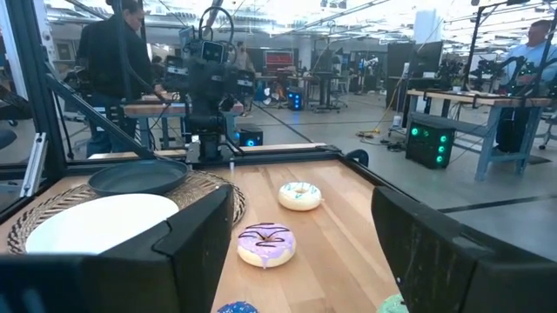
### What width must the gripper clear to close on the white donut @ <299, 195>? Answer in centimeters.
Approximately 8.4 centimeters.

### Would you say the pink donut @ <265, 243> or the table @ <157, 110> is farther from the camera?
The table.

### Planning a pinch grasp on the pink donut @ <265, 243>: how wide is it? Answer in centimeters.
Approximately 8.2 centimeters.

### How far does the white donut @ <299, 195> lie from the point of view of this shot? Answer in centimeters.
Approximately 53.8 centimeters.

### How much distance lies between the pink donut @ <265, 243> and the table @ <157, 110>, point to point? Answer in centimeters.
Approximately 188.7 centimeters.

